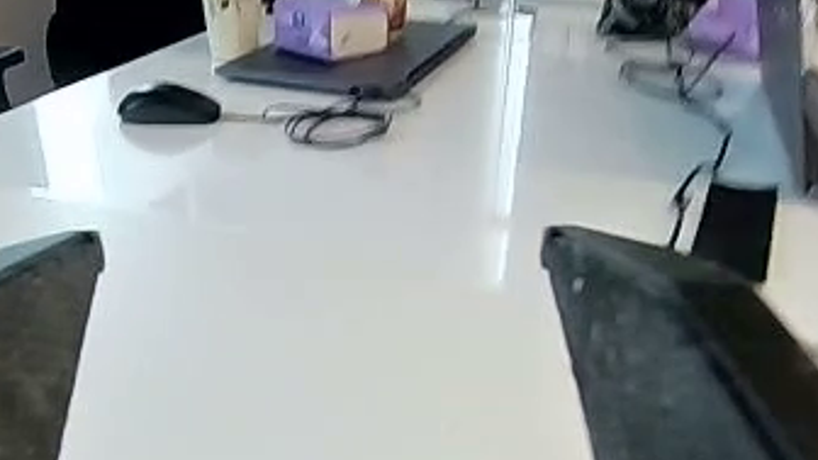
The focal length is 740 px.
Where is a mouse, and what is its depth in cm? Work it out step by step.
Pixel: (164, 103)
Edge pixels: (123, 102), (220, 106)
Apparent size = sqrt((220 - 123)^2 + (106 - 102)^2) = 97 px
Real size: about 9.8 cm
Depth = focal length * real size / apparent size = 740 * 9.8 / 97 = 74.8 cm
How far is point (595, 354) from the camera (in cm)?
8.8
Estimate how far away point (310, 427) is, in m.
0.357
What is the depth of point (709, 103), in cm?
77.4
